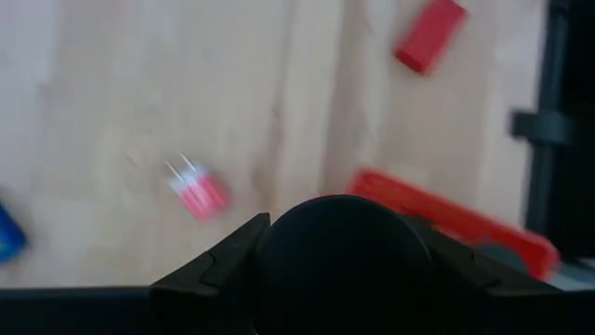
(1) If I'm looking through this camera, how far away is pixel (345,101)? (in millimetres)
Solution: 255
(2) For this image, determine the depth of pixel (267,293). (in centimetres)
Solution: 6.9
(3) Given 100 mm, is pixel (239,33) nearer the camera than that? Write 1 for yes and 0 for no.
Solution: 0
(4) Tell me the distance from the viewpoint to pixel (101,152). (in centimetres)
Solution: 24.4
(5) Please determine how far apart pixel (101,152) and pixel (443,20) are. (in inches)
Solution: 11.8
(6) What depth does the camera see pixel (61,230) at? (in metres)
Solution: 0.240
